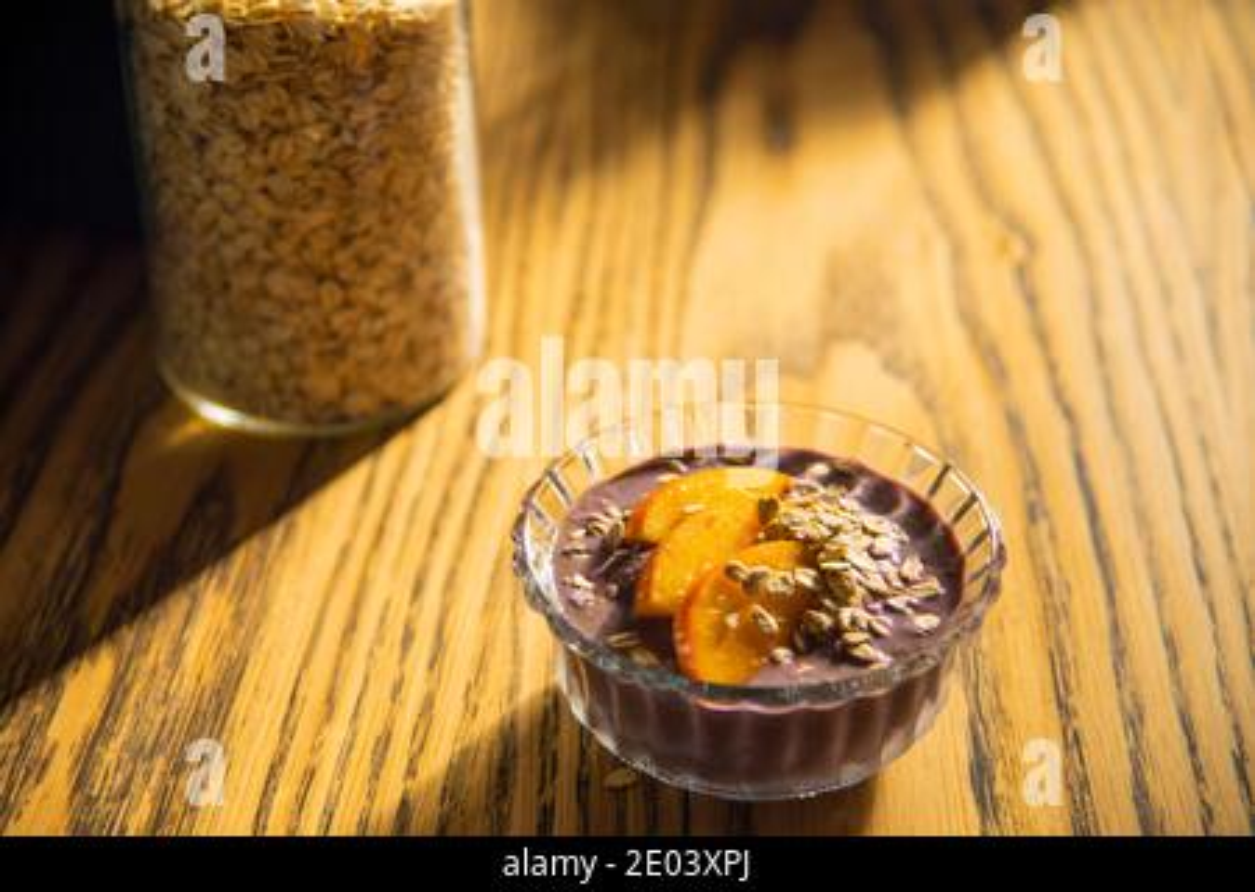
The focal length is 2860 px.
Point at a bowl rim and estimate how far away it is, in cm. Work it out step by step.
Position in the image: (768, 692)
Edge pixels: (522, 586), (997, 592)
Size in the image = √((997 - 522)² + (592 - 586)²) = 475 px
Real size ≈ 11.4 cm
Depth = focal length × real size / size in the image = 2860 × 11.4 / 475 = 68.6 cm
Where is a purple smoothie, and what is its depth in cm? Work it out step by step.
Position in the image: (631, 561)
Edge pixels: (556, 561), (960, 558)
Size in the image = √((960 - 556)² + (561 - 558)²) = 404 px
Real size ≈ 10.3 cm
Depth = focal length × real size / size in the image = 2860 × 10.3 / 404 = 72.9 cm
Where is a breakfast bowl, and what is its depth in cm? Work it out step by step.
Position in the image: (748, 623)
Edge pixels: (520, 578), (994, 600)
Size in the image = √((994 - 520)² + (600 - 578)²) = 475 px
Real size ≈ 11.7 cm
Depth = focal length × real size / size in the image = 2860 × 11.7 / 475 = 70.4 cm
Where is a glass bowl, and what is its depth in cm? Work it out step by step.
Position in the image: (759, 717)
Edge pixels: (553, 634), (983, 617)
Size in the image = √((983 - 553)² + (634 - 617)²) = 430 px
Real size ≈ 10.5 cm
Depth = focal length × real size / size in the image = 2860 × 10.5 / 430 = 69.8 cm
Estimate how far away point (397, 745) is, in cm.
72.8
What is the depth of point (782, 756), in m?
0.69
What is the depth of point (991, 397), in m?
0.85
